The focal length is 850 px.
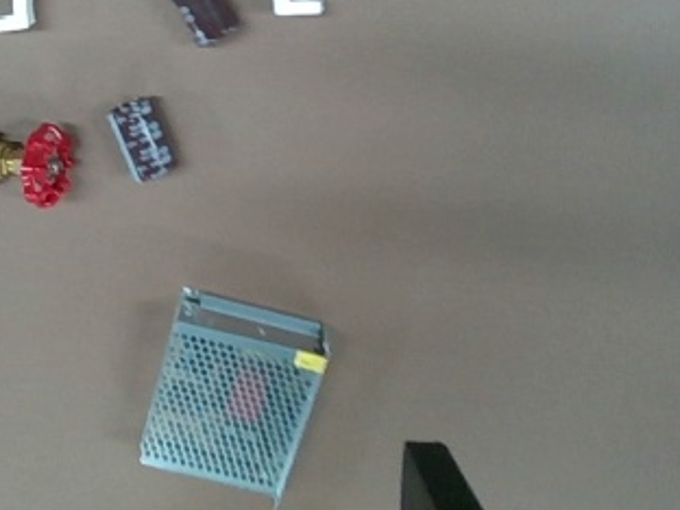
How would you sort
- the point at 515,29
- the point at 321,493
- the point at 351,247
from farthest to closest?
the point at 321,493 → the point at 351,247 → the point at 515,29

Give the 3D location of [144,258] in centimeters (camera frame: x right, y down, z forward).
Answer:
(-13.0, 0.2, 55.5)

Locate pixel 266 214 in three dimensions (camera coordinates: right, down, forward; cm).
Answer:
(-4.8, -2.7, 55.1)

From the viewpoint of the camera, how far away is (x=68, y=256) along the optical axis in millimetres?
548

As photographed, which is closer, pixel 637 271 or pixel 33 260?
pixel 33 260

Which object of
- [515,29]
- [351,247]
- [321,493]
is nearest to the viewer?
[515,29]

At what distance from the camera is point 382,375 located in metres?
0.60

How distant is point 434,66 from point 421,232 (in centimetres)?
10.8

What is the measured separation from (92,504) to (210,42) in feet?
1.17

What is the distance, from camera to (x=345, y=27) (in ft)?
1.68

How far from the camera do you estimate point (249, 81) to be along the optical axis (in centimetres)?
51.7

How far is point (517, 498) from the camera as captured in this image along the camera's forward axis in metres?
0.65

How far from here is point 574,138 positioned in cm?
55.2

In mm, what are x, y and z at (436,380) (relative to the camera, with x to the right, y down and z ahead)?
(64, 84, 608)

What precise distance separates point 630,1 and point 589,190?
119 mm

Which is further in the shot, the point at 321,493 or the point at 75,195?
the point at 321,493

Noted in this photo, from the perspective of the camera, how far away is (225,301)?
0.57 m

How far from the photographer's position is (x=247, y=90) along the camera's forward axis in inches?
20.44

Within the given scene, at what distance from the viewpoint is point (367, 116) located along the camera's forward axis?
533 millimetres

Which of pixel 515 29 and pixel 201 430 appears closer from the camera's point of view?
pixel 515 29

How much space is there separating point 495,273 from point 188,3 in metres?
0.27

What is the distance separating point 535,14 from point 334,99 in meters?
0.13

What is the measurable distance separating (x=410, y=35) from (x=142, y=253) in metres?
0.22
